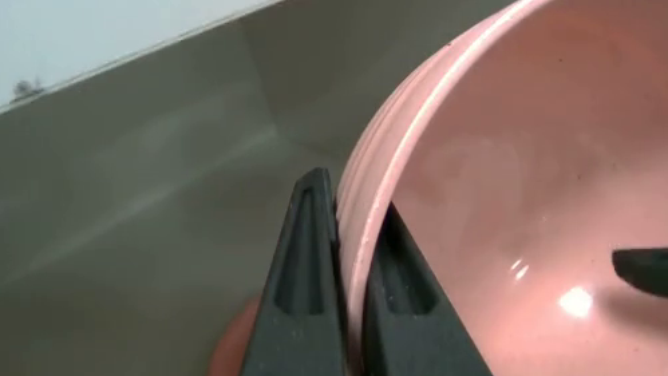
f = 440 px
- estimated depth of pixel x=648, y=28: 12 centimeters
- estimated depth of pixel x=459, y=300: 16 centimeters
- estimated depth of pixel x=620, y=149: 15 centimeters
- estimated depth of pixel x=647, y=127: 14 centimeters
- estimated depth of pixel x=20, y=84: 9 centimeters
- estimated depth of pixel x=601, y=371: 15 centimeters
